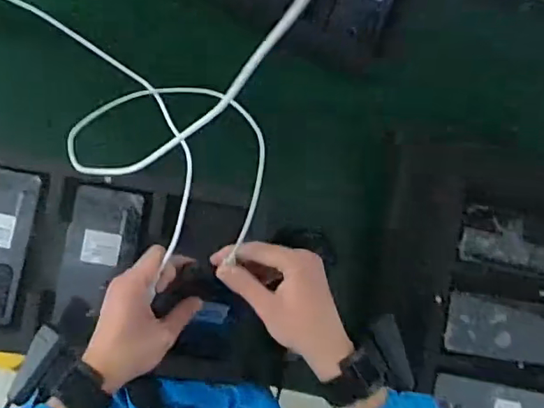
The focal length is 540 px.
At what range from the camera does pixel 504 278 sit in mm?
696

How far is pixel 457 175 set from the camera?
0.69 metres

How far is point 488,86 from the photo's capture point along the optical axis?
2.323ft

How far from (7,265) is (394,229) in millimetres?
466

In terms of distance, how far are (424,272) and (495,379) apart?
15.5 cm

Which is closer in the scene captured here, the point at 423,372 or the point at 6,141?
the point at 423,372

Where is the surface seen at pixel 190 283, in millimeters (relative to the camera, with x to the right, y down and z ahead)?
(-90, 86, 576)

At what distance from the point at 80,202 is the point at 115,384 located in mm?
224

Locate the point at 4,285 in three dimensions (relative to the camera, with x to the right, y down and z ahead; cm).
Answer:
(-29.4, 8.9, 56.3)

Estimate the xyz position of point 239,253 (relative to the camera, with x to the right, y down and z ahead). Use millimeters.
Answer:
(-31, 46, 490)

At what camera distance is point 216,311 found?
0.58m

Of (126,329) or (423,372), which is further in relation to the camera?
(423,372)

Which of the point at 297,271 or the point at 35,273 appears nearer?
the point at 297,271

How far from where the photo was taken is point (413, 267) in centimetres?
68.4

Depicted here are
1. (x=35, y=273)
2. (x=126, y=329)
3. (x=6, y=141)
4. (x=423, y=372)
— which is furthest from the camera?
(x=6, y=141)

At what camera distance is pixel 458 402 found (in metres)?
0.67

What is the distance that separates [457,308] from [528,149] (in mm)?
216

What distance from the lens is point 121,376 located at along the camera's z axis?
0.45 m

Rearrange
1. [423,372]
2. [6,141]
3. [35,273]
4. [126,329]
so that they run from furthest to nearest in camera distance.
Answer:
[6,141], [423,372], [35,273], [126,329]

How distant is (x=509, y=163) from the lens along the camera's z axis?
2.329 feet

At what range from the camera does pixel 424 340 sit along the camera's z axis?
0.68 meters

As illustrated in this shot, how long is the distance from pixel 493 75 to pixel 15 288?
626 mm

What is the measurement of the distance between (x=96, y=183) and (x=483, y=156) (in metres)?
0.48
